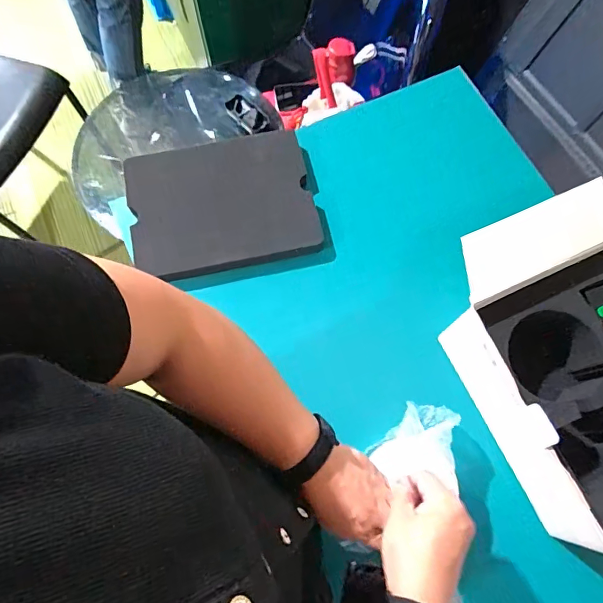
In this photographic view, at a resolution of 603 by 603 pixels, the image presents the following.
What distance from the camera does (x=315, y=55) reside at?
84.5cm

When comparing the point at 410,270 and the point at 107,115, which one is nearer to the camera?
the point at 410,270

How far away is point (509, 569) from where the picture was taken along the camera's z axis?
46.9 cm

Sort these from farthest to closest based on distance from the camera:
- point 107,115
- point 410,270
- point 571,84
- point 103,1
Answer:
1. point 103,1
2. point 107,115
3. point 571,84
4. point 410,270

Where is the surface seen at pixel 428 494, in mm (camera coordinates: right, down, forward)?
(107, 162, 349)

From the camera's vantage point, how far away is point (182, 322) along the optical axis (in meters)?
0.290

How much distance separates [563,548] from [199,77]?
117.2cm

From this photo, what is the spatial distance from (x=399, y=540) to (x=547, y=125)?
847mm

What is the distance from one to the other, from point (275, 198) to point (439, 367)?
32.6 cm

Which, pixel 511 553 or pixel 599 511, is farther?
pixel 511 553

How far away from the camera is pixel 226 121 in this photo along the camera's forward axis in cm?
103.8

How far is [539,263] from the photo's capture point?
1.489 feet

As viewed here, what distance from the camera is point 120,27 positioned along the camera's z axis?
4.254 feet

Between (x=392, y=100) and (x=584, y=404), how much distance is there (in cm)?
50.4

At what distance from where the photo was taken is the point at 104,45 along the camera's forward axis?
1.400 metres

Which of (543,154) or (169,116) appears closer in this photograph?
(543,154)

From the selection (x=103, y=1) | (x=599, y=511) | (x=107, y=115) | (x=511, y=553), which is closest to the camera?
(x=599, y=511)

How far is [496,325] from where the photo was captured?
1.534 ft

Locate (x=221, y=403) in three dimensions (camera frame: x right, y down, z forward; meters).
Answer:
(-0.058, 0.075, 0.313)

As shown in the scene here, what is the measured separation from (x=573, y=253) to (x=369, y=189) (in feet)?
0.968

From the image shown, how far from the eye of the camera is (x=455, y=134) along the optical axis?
0.667 m

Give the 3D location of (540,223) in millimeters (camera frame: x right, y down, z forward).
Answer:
(257, -84, 456)

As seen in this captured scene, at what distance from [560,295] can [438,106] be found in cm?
36.5
